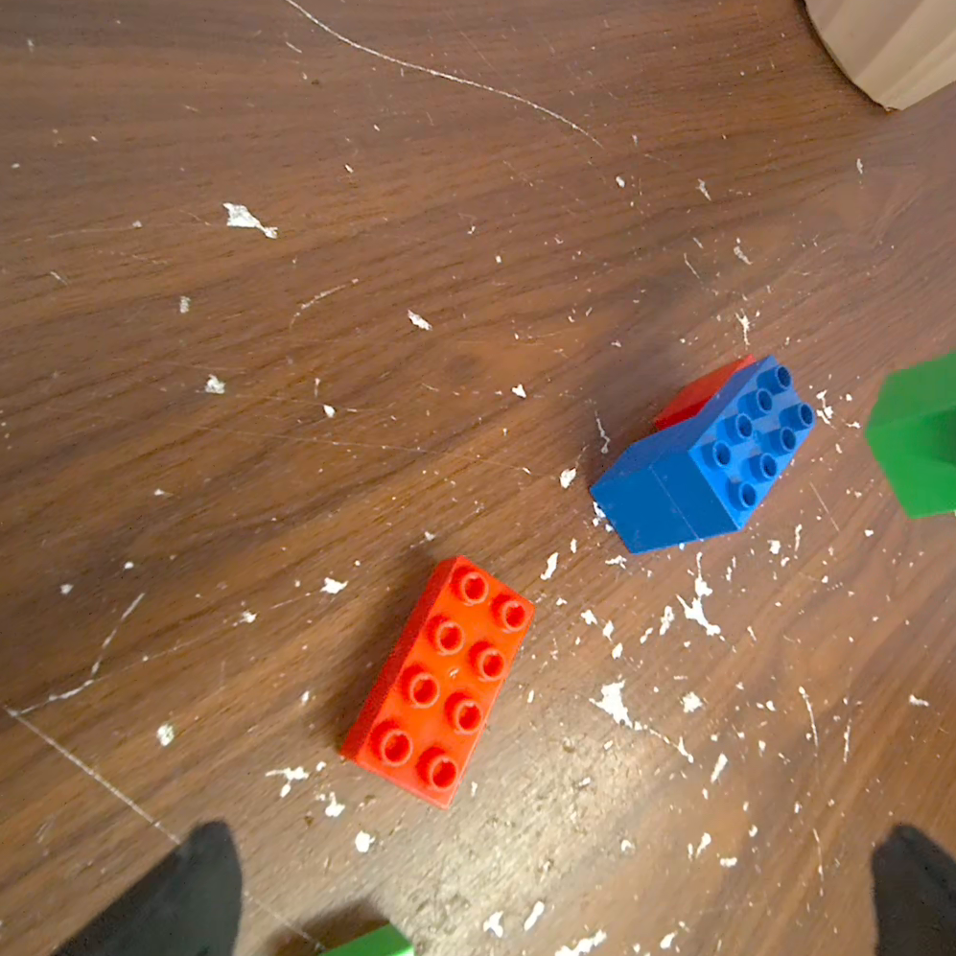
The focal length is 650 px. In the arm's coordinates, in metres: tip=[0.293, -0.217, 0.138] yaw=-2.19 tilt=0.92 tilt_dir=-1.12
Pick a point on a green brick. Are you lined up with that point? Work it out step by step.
Green brick: at (923, 439)
Spot straight below the gripper: (343, 751)
Error right in the image ≈ 0.122 m
Error up in the image ≈ 0.077 m
Image right, in the arm's axes = (cos(yaw), sin(yaw)) = (cos(-2.19), sin(-2.19)) = (-0.580, -0.814)
Image up, in the arm's axes = (-sin(yaw), cos(yaw)) = (0.814, -0.580)
Move = error right × image right + error up × image up = 0.122 × (-0.580, -0.814) + 0.077 × (0.814, -0.580) = (-0.008, -0.144) m
Target = tip + move = (0.293, -0.217) + (-0.008, -0.144) = (0.285, -0.361) m
Distance to move = √((-0.008)² + (-0.144)²) = 0.144 m
Lined up (within 0.02 m)? 0.144 ≥ 0.02, so no
